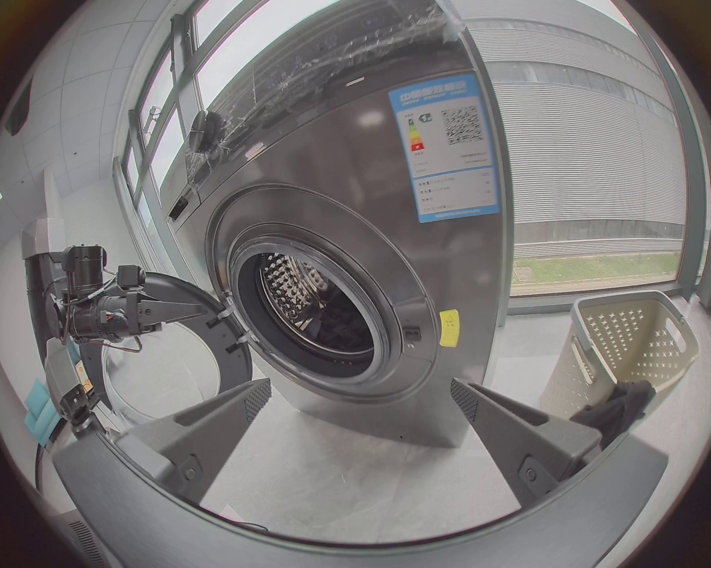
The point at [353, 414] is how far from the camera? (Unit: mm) The depth is 436 mm.
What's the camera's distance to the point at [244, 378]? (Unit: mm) Around 414 mm.
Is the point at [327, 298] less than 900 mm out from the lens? Yes
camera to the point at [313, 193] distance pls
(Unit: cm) About 17.9 cm.
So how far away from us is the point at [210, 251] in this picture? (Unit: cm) I'd say 31.3 cm.
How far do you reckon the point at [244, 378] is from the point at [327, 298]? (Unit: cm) It comes to 35.4 cm.
